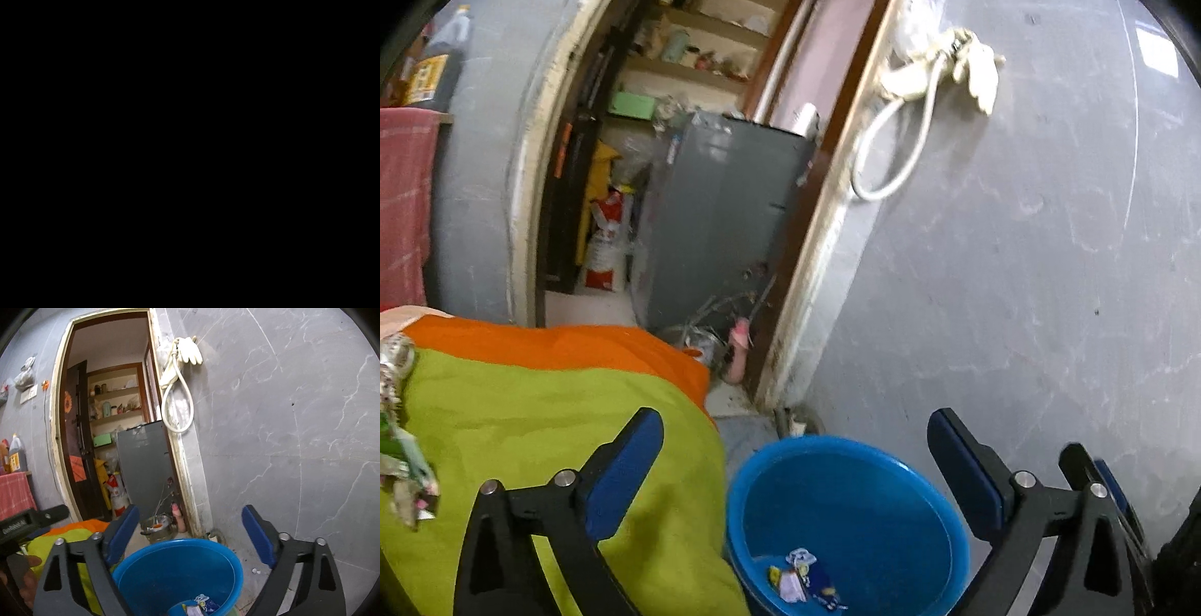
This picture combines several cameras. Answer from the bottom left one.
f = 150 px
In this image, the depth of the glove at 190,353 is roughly 52.6 centimeters.
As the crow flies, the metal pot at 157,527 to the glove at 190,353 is 107.5 centimeters.
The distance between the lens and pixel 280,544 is 6.3 centimeters.
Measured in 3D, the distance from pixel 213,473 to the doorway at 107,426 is 173.8 centimeters.
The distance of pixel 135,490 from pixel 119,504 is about 61.2 centimeters.
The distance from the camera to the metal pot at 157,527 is 95.5 centimeters.
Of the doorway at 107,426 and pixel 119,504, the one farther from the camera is the doorway at 107,426.
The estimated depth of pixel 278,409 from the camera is 33.7 centimeters.
